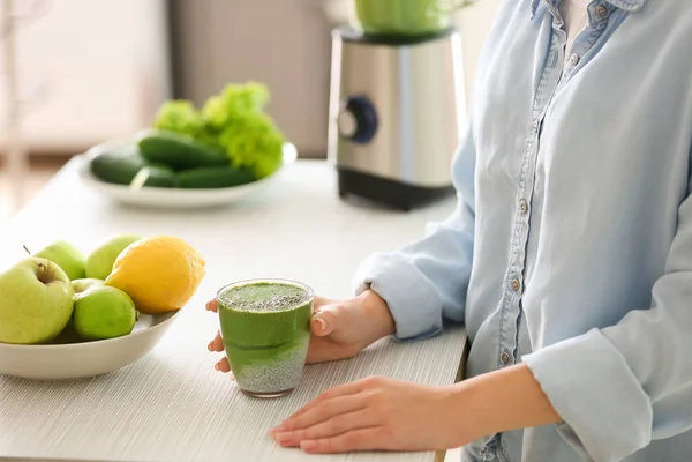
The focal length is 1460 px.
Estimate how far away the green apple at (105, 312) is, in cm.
126.3
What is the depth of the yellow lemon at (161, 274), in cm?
130.9
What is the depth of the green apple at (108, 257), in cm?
135.2
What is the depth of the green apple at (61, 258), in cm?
135.6
